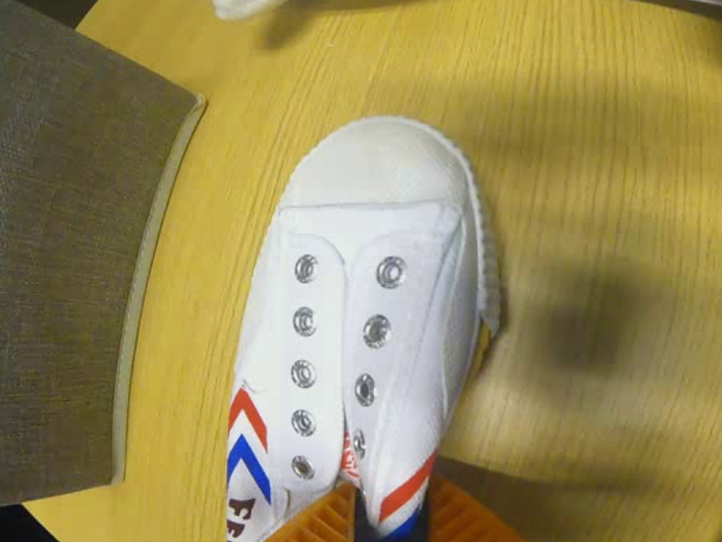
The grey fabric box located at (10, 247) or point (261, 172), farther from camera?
point (261, 172)
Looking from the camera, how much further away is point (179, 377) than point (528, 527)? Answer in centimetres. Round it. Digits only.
7
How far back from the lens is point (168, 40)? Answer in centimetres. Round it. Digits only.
29
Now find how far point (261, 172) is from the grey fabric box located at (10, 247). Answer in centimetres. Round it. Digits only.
13
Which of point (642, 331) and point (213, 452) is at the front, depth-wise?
point (642, 331)
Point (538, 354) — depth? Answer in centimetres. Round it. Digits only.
16
